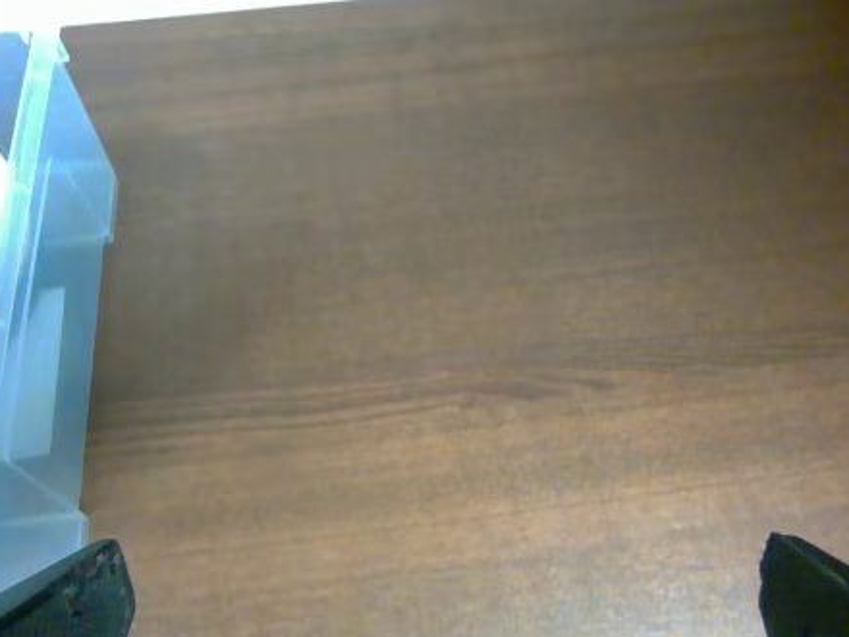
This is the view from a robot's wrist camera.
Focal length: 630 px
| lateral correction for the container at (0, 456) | Left: 200 millimetres. |
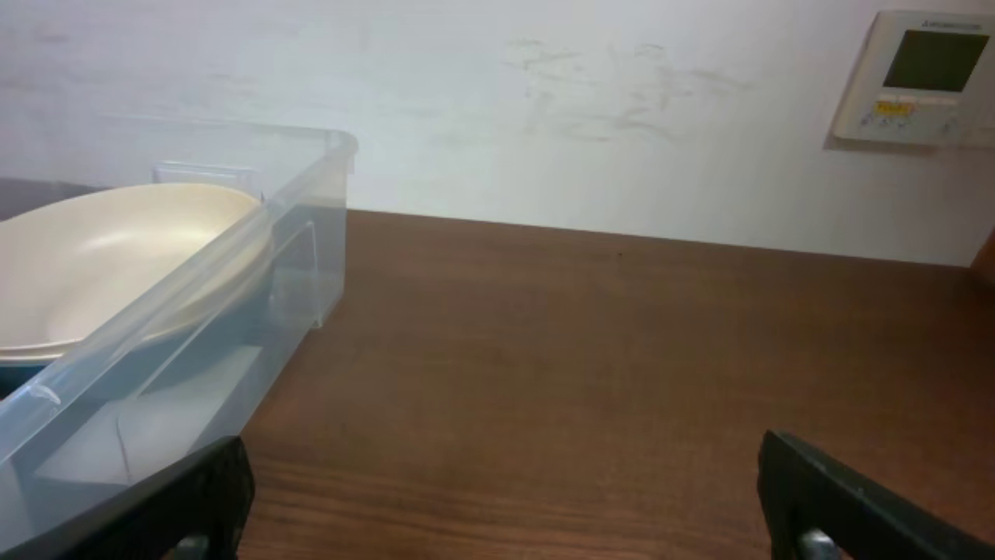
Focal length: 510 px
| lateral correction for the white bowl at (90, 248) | Left: 318 millimetres. |
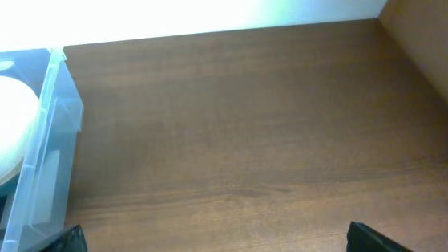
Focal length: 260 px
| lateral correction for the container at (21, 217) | Left: 191 millimetres. |
